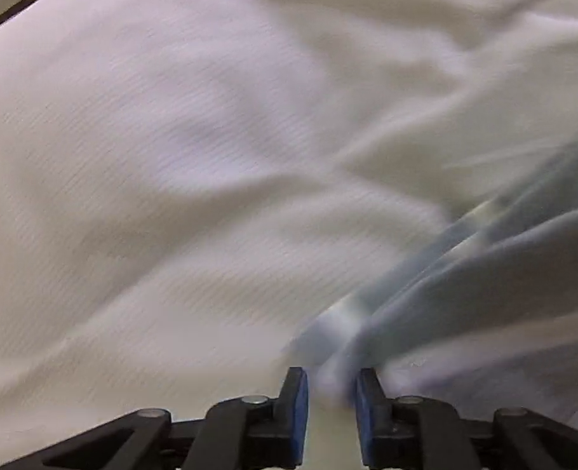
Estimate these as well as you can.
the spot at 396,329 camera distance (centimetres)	15.4
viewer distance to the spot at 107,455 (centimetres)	7.9
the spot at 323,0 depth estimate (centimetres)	21.7
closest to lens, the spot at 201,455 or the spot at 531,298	spot at 201,455
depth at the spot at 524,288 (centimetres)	14.3
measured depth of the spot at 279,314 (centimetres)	18.3
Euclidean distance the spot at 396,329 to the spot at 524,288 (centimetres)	4.5
